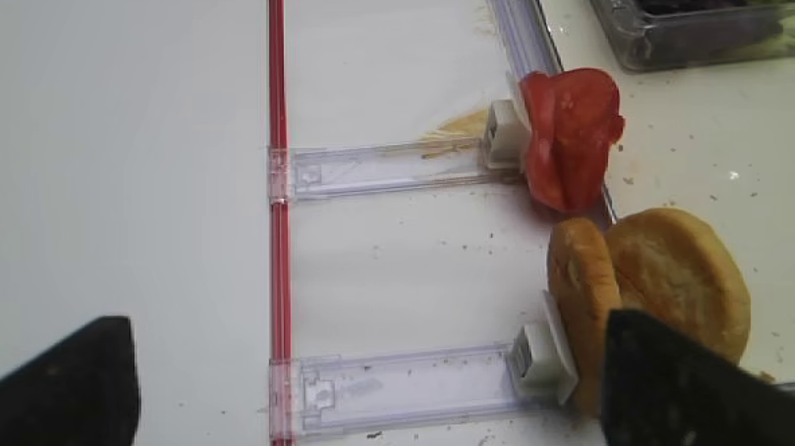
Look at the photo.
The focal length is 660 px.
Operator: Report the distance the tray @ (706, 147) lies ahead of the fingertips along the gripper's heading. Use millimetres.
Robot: 286 mm.
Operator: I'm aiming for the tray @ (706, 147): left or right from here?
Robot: Right.
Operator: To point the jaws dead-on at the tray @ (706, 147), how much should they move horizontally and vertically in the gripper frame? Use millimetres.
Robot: 210 mm right / 44 mm down.
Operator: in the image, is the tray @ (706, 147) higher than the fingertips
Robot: Yes.
